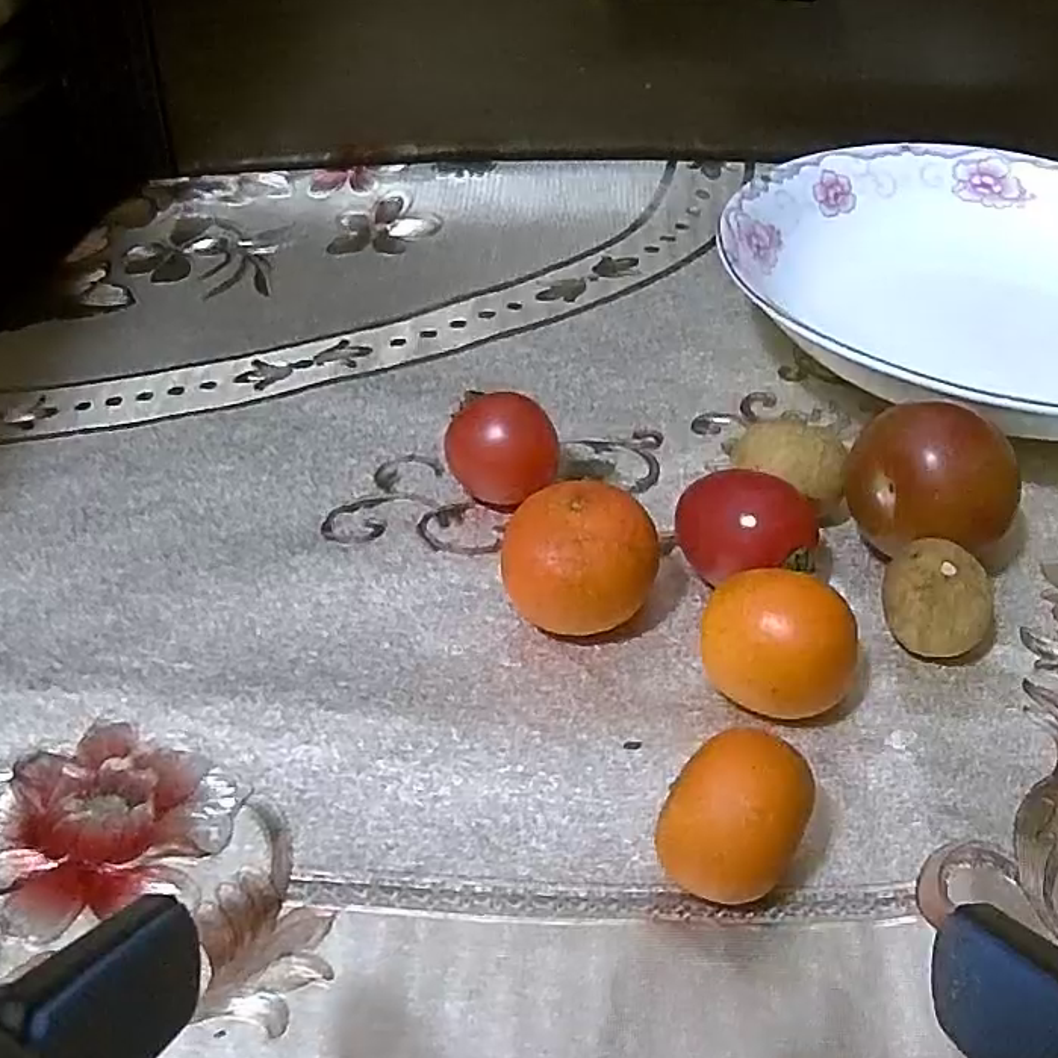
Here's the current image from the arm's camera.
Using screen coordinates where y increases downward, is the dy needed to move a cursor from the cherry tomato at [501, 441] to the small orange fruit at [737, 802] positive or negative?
positive
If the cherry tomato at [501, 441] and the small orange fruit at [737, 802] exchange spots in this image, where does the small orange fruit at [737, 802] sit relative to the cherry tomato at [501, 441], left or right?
left
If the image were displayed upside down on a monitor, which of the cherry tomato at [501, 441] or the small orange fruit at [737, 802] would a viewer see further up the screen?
the small orange fruit
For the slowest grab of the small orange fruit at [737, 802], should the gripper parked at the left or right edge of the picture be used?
left
